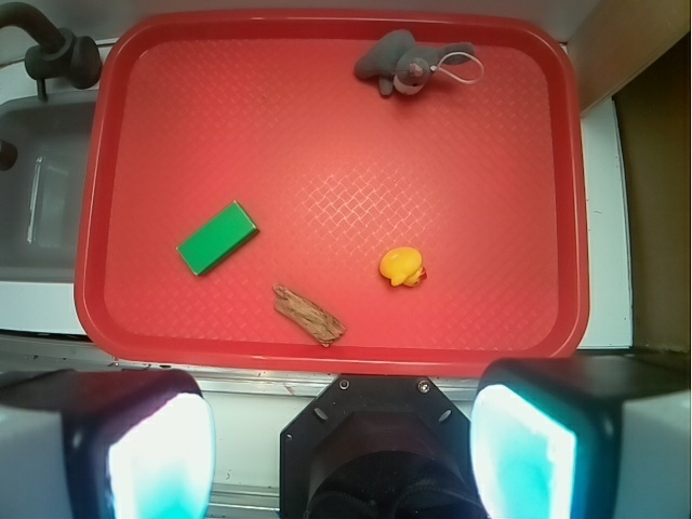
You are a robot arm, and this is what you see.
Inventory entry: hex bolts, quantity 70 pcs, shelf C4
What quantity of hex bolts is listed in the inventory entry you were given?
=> 70 pcs
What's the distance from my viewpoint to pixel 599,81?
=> I'd say 0.288m.
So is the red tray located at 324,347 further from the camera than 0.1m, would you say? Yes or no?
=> Yes.
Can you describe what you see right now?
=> I see a red tray holding a grey plush animal, a green block, a small yellow toy and a brown piece of wood, with a grey sink at the left and my gripper's fingers at the bottom.
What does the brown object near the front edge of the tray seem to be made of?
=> Wood or bark
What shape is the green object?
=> A rectangular block
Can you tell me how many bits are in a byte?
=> Eight bits
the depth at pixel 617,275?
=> Approximately 0.316m.
